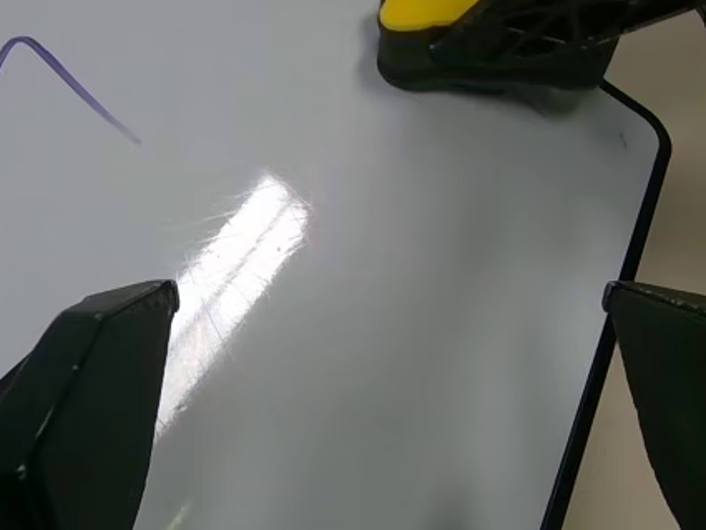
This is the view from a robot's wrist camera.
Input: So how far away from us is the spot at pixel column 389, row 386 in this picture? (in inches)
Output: 6.3 in
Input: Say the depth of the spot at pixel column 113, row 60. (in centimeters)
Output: 17.5 cm
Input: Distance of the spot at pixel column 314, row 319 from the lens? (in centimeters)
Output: 16.2 cm
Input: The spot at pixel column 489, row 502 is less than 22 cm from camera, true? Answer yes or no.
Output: yes
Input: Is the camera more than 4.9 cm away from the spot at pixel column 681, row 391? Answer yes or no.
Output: yes
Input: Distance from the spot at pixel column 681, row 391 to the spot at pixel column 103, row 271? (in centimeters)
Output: 12.2 cm
